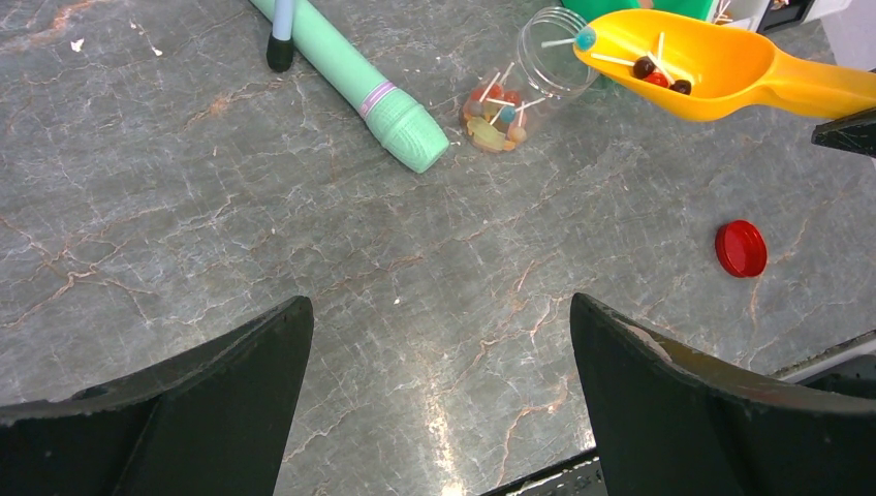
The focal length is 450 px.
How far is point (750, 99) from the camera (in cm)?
26.1
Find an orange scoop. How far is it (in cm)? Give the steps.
Pixel: (740, 72)
Edge pixels: (715, 119), (736, 27)
Span in pixels = √((736 - 715)² + (119 - 27)²) = 94 px
Real span ≈ 5.8 cm
Distance = focal length · real span / span in pixels = 450 · 5.8 / 94 = 27.8 cm
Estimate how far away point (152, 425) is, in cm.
6.8
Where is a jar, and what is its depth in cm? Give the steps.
Pixel: (527, 87)
Edge pixels: (471, 141), (586, 26)
Span in pixels = √((586 - 471)² + (141 - 26)²) = 163 px
Real span ≈ 12.9 cm
Distance = focal length · real span / span in pixels = 450 · 12.9 / 163 = 35.6 cm
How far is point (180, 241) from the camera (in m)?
0.307
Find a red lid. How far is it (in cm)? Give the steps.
Pixel: (740, 247)
Edge pixels: (728, 223), (754, 276)
Span in pixels = √((754 - 728)² + (276 - 223)²) = 59 px
Real span ≈ 6.4 cm
Distance = focal length · real span / span in pixels = 450 · 6.4 / 59 = 48.8 cm
